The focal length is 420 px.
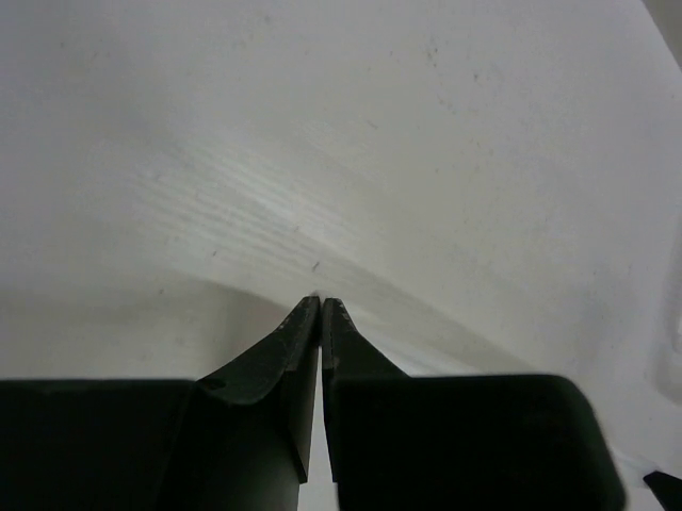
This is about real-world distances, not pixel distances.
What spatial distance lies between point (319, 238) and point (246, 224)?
0.137 ft

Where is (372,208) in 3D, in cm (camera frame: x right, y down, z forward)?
(2.3, -3.1, 24.1)

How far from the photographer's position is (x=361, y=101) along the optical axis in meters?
0.230

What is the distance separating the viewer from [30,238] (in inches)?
6.06

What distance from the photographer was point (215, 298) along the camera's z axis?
0.195m

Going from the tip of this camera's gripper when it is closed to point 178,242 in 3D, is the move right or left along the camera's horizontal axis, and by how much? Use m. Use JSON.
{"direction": "left", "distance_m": 0.064}

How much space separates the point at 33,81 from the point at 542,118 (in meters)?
0.330

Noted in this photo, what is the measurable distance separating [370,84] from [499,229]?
0.484 feet

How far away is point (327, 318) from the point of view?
11.9cm

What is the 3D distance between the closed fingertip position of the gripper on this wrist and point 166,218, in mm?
82

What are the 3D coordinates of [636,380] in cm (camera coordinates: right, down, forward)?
(34.8, 13.7, 47.1)

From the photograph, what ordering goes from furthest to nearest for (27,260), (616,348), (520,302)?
(616,348)
(520,302)
(27,260)

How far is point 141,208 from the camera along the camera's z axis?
6.85 inches

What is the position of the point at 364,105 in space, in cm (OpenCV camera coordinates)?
(1.8, -8.7, 23.2)

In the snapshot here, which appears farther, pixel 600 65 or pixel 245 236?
pixel 600 65

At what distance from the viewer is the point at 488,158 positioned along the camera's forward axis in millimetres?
294

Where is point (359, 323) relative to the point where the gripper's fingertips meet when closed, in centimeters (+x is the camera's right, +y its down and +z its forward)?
(2.0, 1.9, 9.4)

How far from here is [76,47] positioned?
15.7cm

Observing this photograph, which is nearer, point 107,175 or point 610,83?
point 107,175

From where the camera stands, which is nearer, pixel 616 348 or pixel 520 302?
pixel 520 302

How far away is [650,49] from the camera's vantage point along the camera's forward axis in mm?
416

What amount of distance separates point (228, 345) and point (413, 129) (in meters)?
0.166

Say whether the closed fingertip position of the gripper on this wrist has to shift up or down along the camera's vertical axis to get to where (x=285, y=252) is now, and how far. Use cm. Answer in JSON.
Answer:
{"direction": "up", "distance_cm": 2.1}

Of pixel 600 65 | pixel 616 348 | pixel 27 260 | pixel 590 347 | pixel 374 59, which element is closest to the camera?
pixel 27 260

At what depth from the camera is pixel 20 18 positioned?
0.147 metres

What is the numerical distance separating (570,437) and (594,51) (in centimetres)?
43.6

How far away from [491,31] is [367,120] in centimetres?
13.1
